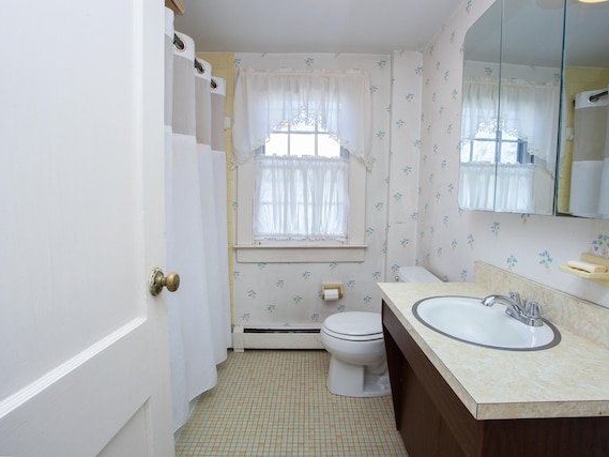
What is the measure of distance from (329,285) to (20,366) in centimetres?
204

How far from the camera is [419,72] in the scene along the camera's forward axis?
2.25 metres

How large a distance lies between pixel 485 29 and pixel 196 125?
1.50 meters

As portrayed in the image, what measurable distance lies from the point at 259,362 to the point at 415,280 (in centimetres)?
127

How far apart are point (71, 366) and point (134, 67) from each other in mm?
612

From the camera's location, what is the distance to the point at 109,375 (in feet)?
2.02

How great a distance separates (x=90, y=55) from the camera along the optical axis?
573mm

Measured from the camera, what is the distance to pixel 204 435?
1596 mm

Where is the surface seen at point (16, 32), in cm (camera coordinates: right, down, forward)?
(-40, -27, 44)

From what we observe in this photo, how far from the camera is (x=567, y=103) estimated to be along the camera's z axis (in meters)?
0.92

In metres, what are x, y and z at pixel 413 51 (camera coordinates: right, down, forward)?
(0.79, -1.27, 2.23)

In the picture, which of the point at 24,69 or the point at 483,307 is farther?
the point at 483,307

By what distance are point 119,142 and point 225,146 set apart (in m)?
1.66

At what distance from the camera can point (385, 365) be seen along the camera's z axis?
2.00 metres

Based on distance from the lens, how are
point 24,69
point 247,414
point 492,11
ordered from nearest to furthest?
point 24,69 < point 492,11 < point 247,414

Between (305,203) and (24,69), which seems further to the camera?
(305,203)

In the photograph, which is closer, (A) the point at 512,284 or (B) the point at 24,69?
(B) the point at 24,69

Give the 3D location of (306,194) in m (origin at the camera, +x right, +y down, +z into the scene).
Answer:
(0.02, -0.26, 2.34)

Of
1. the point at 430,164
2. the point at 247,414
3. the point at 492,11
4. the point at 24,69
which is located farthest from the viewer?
the point at 430,164

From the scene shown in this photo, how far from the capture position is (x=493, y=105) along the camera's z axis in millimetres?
1295

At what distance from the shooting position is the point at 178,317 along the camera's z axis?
59.3 inches

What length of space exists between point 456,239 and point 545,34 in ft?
3.32

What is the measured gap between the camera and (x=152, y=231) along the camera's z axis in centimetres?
78
